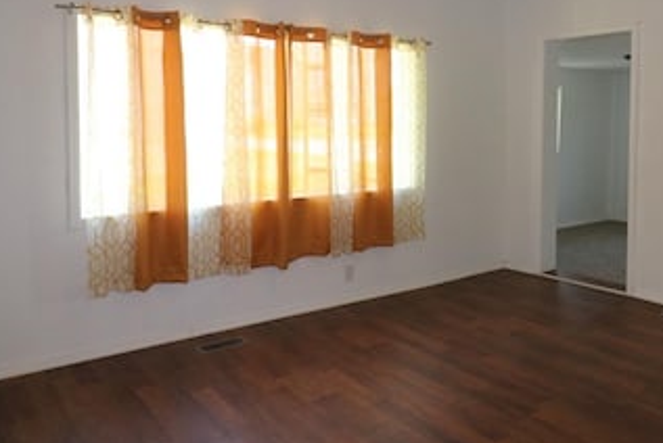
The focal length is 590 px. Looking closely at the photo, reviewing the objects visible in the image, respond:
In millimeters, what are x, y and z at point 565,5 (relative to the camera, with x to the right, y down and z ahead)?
(2099, -1948, 4873)

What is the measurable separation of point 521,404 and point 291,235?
209cm

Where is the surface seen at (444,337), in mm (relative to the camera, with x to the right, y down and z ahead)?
(799, 793, 4099)

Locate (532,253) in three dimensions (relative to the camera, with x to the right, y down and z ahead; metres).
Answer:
(1.97, 0.32, 5.55)

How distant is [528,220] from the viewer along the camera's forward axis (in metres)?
5.57

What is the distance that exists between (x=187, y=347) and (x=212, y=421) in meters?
1.02

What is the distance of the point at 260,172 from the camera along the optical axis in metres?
4.28

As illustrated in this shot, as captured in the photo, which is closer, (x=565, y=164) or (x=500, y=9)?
(x=500, y=9)

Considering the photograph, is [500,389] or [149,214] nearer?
[500,389]

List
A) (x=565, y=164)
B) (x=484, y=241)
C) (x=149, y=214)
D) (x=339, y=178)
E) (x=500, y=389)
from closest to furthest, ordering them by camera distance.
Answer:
(x=500, y=389), (x=149, y=214), (x=339, y=178), (x=484, y=241), (x=565, y=164)

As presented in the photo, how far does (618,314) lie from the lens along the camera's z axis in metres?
4.31

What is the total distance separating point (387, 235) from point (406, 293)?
592 millimetres

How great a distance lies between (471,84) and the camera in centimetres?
534

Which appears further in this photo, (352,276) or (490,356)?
(352,276)

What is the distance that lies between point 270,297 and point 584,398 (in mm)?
2355

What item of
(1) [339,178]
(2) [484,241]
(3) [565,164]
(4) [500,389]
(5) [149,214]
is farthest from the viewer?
(3) [565,164]

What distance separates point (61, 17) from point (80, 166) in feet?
2.83

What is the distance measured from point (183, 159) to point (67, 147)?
62 cm

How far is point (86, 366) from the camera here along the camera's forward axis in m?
3.94

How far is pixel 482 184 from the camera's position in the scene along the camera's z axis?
5.56 m

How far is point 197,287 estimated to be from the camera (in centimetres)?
430

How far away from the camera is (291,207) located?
4451mm

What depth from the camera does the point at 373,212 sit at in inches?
191
